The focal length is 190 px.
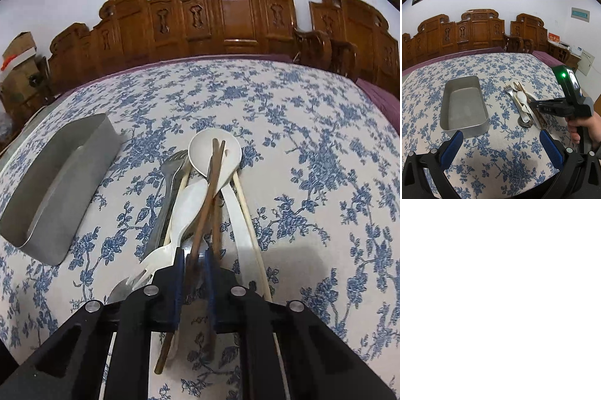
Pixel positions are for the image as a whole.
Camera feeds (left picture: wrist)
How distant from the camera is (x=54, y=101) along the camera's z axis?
116.4 cm

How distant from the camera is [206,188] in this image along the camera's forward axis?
0.162 meters

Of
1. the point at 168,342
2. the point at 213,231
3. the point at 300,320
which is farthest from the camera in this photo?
the point at 213,231

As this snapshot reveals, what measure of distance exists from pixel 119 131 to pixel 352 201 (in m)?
0.343

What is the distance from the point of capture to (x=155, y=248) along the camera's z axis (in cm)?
15.1

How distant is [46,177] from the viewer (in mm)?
229

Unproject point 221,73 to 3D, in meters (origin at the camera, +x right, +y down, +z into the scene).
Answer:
(0.053, -0.306, 0.381)

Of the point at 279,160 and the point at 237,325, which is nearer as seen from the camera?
the point at 237,325

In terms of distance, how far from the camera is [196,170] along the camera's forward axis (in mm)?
203

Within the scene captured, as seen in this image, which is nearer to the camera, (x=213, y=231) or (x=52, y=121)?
(x=213, y=231)

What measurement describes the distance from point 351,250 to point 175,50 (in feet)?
4.315

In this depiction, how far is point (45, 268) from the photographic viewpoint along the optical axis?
0.518 ft

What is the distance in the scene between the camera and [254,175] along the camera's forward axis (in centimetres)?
18.9

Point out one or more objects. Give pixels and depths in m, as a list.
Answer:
- white spoon [201,154]: 0.198 m
- tray [72,185]: 0.172 m
- white fork [158,259]: 0.136 m
- metal fork [169,173]: 0.199 m

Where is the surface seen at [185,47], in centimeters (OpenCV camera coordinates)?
(-8.2, -95.9, 90.3)

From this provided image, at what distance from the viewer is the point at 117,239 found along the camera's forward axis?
0.556ft

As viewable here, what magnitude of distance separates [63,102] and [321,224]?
35.56 inches

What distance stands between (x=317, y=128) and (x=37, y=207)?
0.438 meters
